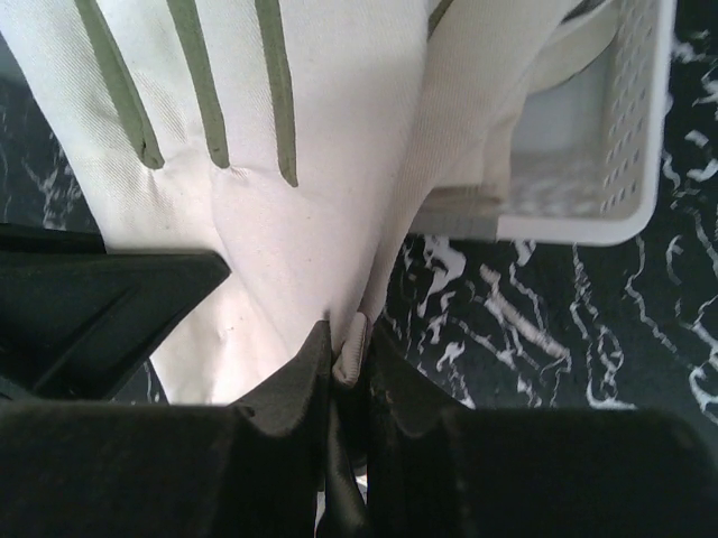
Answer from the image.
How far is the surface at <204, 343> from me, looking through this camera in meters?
0.193 m.
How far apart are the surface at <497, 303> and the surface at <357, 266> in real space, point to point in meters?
0.175 m.
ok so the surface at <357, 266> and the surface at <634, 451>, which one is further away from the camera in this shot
The surface at <357, 266>.
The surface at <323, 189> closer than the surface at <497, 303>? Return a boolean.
True
